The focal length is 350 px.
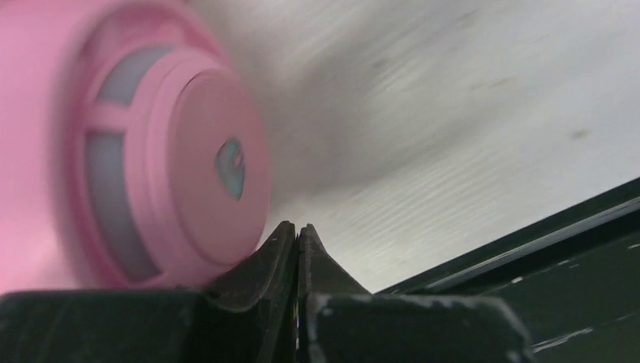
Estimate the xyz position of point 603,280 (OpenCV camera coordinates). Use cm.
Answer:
(15.4, 5.4, 19.1)

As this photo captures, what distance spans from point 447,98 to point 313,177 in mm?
66

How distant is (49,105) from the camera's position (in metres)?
0.072

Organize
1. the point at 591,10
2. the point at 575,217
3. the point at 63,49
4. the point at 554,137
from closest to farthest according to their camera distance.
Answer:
the point at 63,49 < the point at 591,10 < the point at 554,137 < the point at 575,217

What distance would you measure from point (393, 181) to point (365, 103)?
1.59 inches

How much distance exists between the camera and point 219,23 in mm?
128

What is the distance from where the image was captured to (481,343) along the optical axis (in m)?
0.031

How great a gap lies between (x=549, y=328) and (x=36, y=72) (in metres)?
0.270

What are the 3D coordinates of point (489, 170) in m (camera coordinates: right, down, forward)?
(0.076, -0.005, 0.159)

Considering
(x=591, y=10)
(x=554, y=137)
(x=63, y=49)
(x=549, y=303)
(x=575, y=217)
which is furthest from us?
(x=549, y=303)

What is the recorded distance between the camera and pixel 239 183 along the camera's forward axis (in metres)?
0.130

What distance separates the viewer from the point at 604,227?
176mm

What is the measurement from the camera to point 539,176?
0.161 meters

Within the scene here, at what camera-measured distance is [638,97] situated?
14.0 cm

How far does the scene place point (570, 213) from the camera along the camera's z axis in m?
0.172

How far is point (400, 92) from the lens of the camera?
0.463 ft

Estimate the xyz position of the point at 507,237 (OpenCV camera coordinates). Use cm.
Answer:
(9.6, 2.9, 18.1)

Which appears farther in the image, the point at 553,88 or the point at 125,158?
the point at 553,88

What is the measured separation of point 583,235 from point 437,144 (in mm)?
97

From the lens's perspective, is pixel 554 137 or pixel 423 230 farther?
pixel 423 230

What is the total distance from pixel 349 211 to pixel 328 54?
0.248ft

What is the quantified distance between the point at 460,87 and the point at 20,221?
0.469 feet

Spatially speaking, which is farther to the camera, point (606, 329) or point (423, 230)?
point (606, 329)
